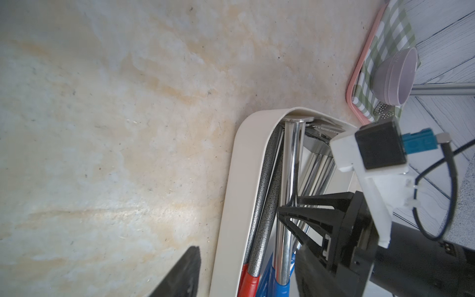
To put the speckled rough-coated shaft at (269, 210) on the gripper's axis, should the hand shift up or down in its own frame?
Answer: down
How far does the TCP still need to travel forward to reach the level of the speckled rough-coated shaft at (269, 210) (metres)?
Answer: 0.099
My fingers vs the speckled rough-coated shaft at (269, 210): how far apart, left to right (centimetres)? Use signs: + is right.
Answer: 3.7
